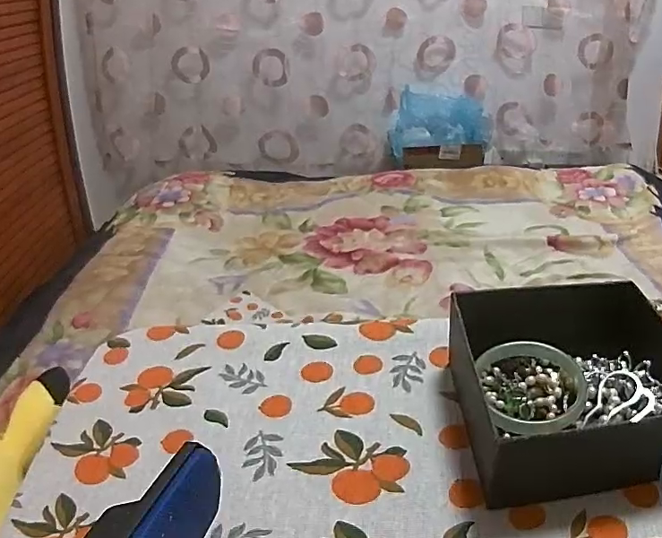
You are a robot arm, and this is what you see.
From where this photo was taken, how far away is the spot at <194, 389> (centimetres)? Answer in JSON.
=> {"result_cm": 36.6}
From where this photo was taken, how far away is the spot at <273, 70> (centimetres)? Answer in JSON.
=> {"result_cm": 203.0}
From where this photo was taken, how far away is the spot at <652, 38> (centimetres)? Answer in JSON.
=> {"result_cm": 186.4}
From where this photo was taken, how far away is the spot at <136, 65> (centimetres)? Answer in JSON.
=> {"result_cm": 201.8}
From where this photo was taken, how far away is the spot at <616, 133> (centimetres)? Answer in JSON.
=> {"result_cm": 202.2}
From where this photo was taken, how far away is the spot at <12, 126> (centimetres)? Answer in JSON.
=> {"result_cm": 97.7}
